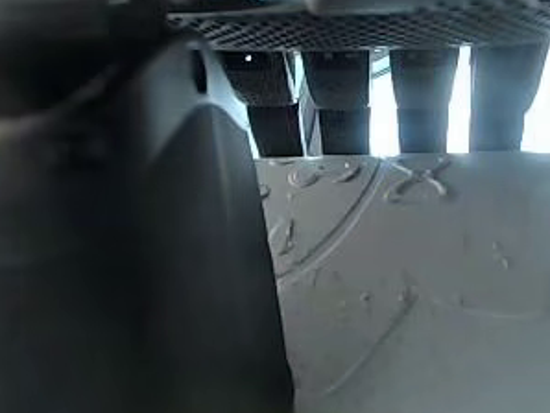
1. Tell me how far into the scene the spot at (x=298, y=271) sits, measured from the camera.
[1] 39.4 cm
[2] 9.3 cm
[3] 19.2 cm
2
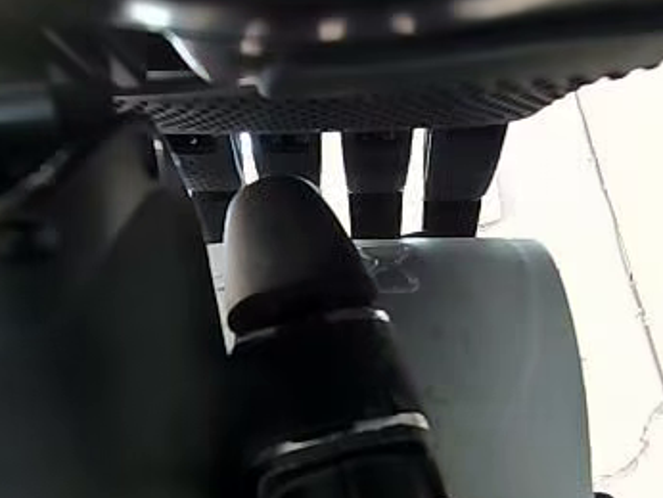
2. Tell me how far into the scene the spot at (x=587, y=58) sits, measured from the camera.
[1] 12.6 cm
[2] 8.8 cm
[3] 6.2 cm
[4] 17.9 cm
3
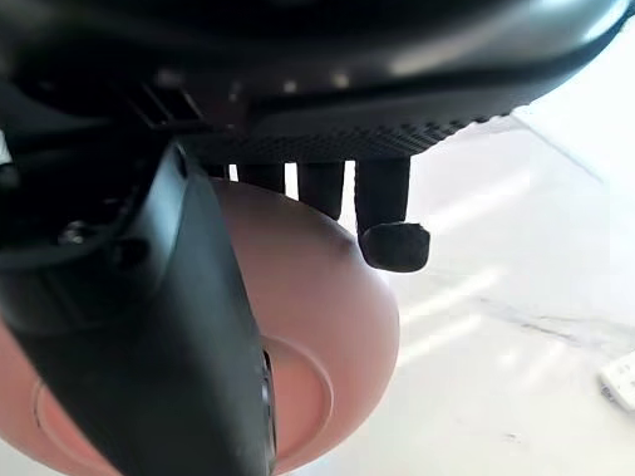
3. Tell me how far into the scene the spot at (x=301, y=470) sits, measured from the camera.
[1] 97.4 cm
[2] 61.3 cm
2
